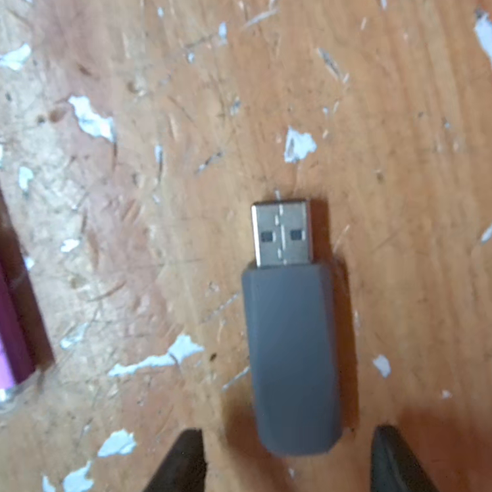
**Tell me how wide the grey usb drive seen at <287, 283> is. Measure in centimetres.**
About 1.9cm.

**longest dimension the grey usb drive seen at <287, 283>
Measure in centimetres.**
About 5.4cm.

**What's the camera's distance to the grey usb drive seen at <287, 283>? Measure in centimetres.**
About 9.6cm.

